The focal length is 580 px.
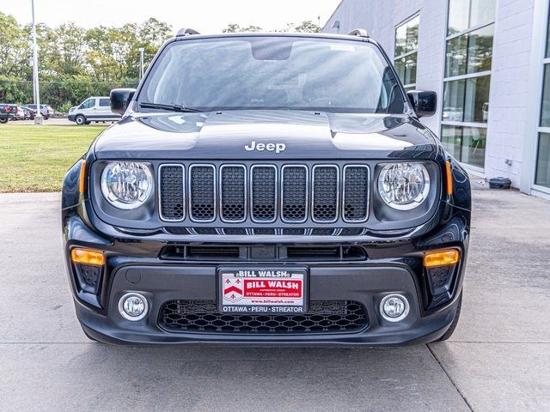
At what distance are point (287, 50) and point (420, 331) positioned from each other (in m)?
2.19

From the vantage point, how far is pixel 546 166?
848 centimetres

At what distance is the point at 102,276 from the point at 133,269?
0.17 meters

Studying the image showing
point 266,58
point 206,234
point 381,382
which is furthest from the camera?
point 266,58

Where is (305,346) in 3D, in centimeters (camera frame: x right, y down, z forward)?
(13, 60, 248)

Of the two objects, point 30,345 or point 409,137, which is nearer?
point 409,137

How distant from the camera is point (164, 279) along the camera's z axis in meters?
2.39

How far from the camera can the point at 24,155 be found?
1470 cm

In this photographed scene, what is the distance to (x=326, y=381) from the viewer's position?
2848 mm

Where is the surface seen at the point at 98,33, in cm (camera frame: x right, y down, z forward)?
(-2093, -2052, 6875)

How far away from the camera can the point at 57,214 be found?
279 inches

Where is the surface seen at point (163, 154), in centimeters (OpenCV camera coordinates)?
(-48, -22, 248)

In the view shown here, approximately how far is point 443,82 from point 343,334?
11846 mm

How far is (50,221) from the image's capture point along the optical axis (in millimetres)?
6652

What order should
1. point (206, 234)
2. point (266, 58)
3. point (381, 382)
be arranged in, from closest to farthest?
point (206, 234) → point (381, 382) → point (266, 58)

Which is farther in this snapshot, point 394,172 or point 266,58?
point 266,58

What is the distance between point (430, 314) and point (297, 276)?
2.06 ft

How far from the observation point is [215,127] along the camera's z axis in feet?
9.16

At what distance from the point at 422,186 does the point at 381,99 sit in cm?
117

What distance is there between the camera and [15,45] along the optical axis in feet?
208

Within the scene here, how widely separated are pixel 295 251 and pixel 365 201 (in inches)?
14.8

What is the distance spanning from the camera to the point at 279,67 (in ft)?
12.4

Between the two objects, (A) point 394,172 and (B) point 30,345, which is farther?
(B) point 30,345
